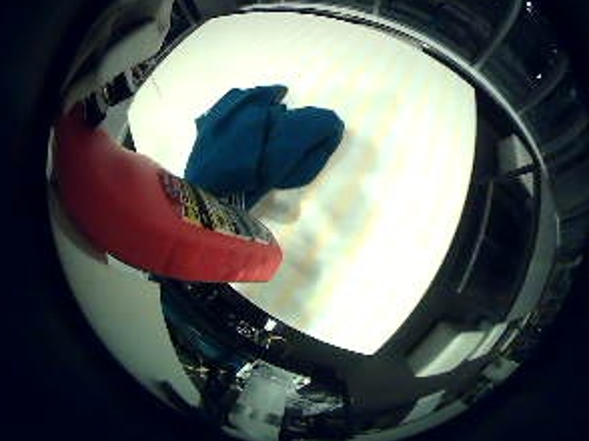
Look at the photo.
**The point at (359, 149) is less than 400 millimetres from camera, true? Return a boolean.**
true

**Looking at this photo, what's the depth of the point at (375, 121)?**
I'd say 258 millimetres.

**What is the distance between the camera and the point at (403, 225)?**
That's 255 millimetres.

**depth from camera for the point at (437, 185)**
233 millimetres or so.

**distance from camera to the point at (425, 189)?**
Somewhere near 240 millimetres.

**Looking at this photo, what's the depth of the point at (269, 111)?**
About 257 millimetres.

